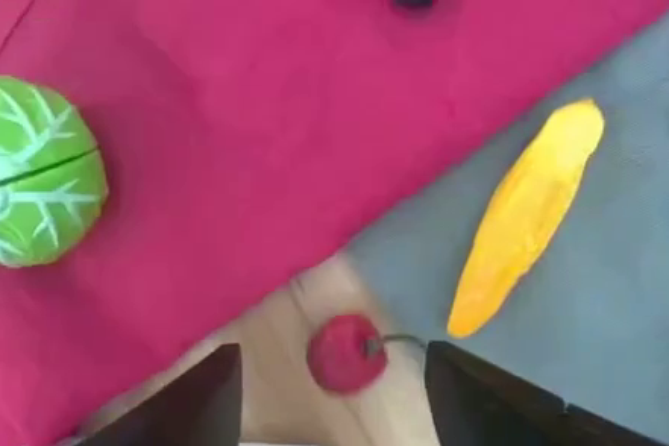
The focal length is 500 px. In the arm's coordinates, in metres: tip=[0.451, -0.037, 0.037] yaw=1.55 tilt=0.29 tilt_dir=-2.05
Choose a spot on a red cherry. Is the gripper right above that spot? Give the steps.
Red cherry: at (345, 349)
Spot straight below the gripper: (358, 312)
Error right in the picture ~ -0.003 m
Error up in the picture ~ -0.010 m
Picture right, in the arm's axes = (cos(yaw), sin(yaw)) = (cos(1.55), sin(1.55)) = (0.021, 1.000)
Picture up, in the arm's axes = (-sin(yaw), cos(yaw)) = (-1.000, 0.021)
Move = error right * picture right + error up * picture up = -0.003 * (0.021, 1.000) + (-0.010) * (-1.000, 0.021) = (0.010, -0.003) m
Goal = tip + move = (0.451, -0.037) + (0.010, -0.003) = (0.461, -0.040) m
Distance to move = sqrt(0.010**2 + (-0.003)**2) = 0.010 m
Lined up (within 0.02 m)? 0.010 < 0.02, so yes
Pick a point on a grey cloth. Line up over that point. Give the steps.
Grey cloth: at (631, 323)
Spot straight below the gripper: (358, 312)
Error right in the picture ~ 0.072 m
Error up in the picture ~ 0.001 m
Picture right, in the arm's axes = (cos(yaw), sin(yaw)) = (cos(1.55), sin(1.55)) = (0.021, 1.000)
Picture up, in the arm's axes = (-sin(yaw), cos(yaw)) = (-1.000, 0.021)
Move = error right * picture right + error up * picture up = 0.072 * (0.021, 1.000) + 0.001 * (-1.000, 0.021) = (0.001, 0.072) m
Goal = tip + move = (0.451, -0.037) + (0.001, 0.072) = (0.452, 0.035) m
Distance to move = sqrt(0.001**2 + 0.072**2) = 0.072 m
Lined up before the move (within 0.02 m)? 0.072 >= 0.02, so no
